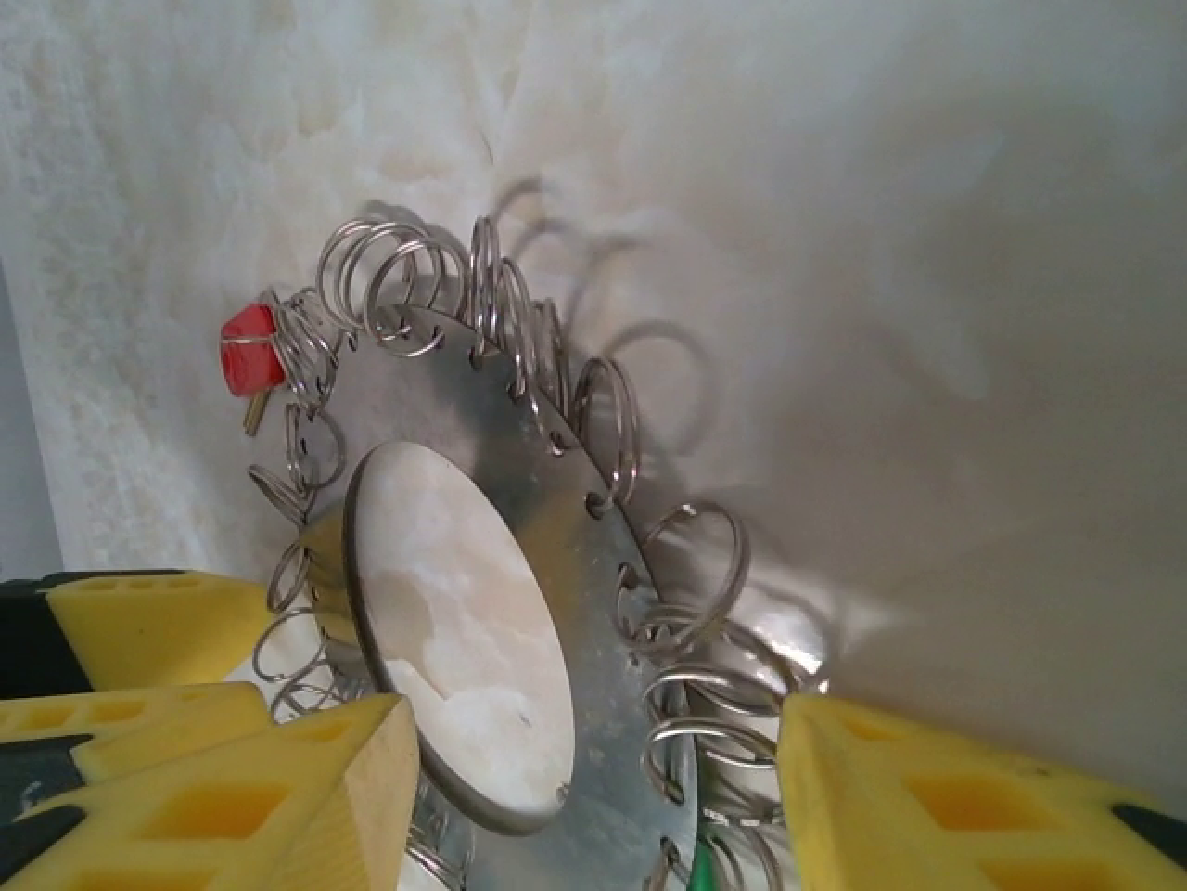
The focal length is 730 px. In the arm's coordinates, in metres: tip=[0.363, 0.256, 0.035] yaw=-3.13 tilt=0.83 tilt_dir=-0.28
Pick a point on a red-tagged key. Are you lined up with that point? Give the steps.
Red-tagged key: pixel (253, 370)
Spot straight below the gripper: (711, 663)
Gap right in the image ≈ -0.148 m
Gap up in the image ≈ 0.032 m
Image right, in the arm's axes = (cos(yaw), sin(yaw)) = (cos(-3.13), sin(-3.13)) = (-1.000, -0.012)
Image up, in the arm's axes = (-sin(yaw), cos(yaw)) = (0.012, -1.000)
Move = gap right × image right + gap up × image up = -0.148 × (-1.000, -0.012) + 0.032 × (0.012, -1.000) = (0.148, -0.030) m
Target = tip + move = (0.363, 0.256) + (0.148, -0.030) = (0.511, 0.226) m
Length of the move = √(0.148² + (-0.030)²) = 0.151 m
Lined up (within 0.02 m)? 0.151 ≥ 0.02, so no
